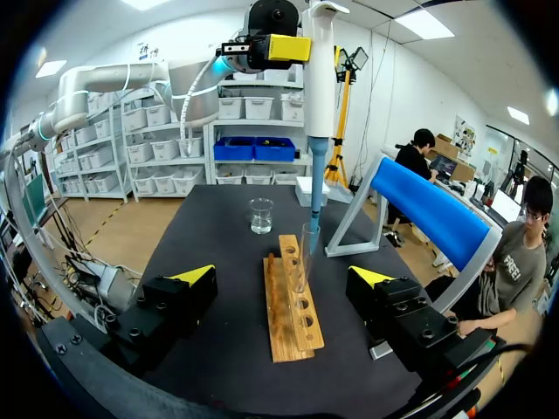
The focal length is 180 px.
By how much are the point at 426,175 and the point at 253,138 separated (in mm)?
2005

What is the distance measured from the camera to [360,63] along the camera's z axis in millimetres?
1291

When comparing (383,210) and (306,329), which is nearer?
(306,329)

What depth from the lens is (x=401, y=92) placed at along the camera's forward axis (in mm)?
2058

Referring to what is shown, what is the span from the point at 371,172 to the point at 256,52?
309 mm

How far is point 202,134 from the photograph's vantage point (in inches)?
78.65

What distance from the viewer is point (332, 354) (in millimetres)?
230

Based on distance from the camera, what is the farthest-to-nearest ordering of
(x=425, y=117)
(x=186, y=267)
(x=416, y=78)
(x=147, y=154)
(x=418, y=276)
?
1. (x=425, y=117)
2. (x=416, y=78)
3. (x=147, y=154)
4. (x=418, y=276)
5. (x=186, y=267)

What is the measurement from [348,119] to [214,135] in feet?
5.803

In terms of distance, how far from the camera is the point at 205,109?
1.055 ft

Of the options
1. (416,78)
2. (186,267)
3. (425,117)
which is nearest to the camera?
(186,267)

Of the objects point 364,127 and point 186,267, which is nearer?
point 186,267

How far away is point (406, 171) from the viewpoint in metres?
0.268

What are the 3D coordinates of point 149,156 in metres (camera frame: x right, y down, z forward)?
(-1.685, -0.605, 1.833)

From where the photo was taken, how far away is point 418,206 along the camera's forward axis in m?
0.232

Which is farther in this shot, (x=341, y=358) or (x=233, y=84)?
(x=233, y=84)

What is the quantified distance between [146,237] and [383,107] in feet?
11.279

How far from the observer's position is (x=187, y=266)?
0.379 m

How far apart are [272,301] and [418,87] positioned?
3.579 meters

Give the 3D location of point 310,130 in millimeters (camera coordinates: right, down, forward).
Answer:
(23, -62, 145)

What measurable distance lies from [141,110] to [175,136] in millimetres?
682

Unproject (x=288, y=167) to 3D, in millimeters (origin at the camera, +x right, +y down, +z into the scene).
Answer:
(73, -485, 2363)

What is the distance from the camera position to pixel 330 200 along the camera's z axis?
721mm
